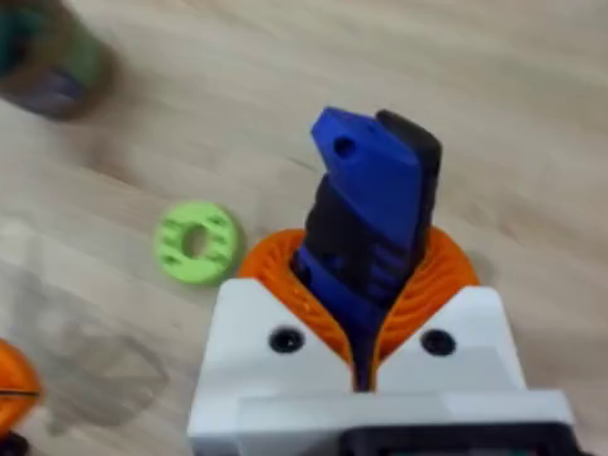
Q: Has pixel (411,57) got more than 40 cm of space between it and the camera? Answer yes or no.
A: Yes
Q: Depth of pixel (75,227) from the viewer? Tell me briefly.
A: Around 58.1 cm.
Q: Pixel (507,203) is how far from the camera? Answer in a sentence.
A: It's roughly 46.4 cm from the lens.
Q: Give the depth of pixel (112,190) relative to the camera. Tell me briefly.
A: Around 58.1 cm.
